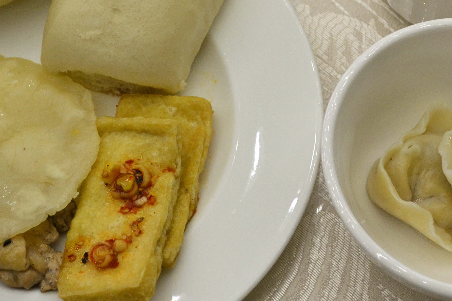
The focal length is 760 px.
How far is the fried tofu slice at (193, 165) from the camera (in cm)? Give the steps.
Endpoints: (171, 95), (162, 268)
Physical span ≈ 8.3 cm
Span in pixels = √((171 − 162)² + (268 − 95)²) = 173 px
Depth = focal length × physical span / span in pixels = 760 × 8.3 / 173 = 36.5 cm
